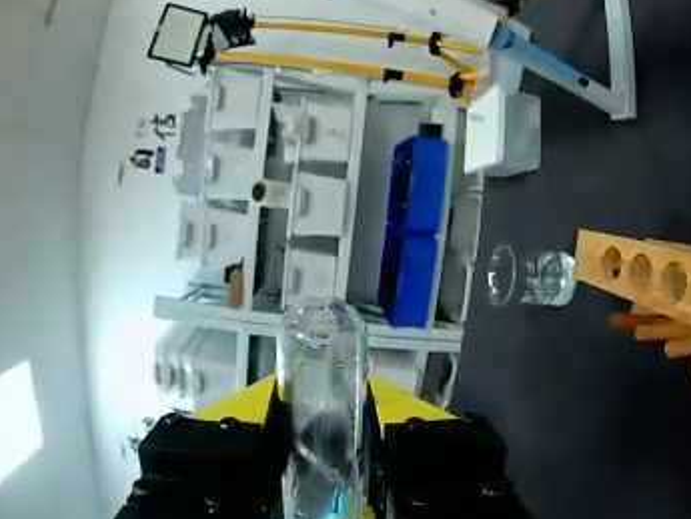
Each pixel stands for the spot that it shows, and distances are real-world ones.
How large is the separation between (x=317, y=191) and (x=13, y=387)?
6.388ft

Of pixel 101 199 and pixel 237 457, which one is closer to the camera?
pixel 237 457

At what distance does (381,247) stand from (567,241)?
1.983 m

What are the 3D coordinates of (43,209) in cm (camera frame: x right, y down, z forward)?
(-170.4, -25.3, 193.4)

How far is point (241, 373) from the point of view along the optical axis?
1.959 meters

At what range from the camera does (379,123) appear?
2.296m

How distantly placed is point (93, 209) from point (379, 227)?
5.899 feet

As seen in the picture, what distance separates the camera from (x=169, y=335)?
6.702 ft

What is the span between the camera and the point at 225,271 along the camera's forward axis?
2.132m

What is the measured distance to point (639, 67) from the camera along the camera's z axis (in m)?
0.280

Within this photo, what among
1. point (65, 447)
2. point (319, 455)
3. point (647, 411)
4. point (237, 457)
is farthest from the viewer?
point (65, 447)

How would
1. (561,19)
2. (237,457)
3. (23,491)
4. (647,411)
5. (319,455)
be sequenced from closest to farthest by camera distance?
1. (237,457)
2. (319,455)
3. (647,411)
4. (561,19)
5. (23,491)

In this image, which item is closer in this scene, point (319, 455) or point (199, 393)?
point (319, 455)

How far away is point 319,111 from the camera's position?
69.06 inches

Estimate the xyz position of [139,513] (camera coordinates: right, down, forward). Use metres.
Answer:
(-0.041, 0.053, 0.068)

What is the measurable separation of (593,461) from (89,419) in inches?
128.67

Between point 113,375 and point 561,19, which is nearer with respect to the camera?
point 561,19

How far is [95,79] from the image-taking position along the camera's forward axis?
2.194 m

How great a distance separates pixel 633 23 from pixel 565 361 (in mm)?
346

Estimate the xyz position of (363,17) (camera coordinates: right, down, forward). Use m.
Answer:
(0.119, -1.403, 2.173)

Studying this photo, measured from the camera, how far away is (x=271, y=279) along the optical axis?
2309 mm

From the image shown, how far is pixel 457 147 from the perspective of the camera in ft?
6.773

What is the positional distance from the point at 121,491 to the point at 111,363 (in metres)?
1.214
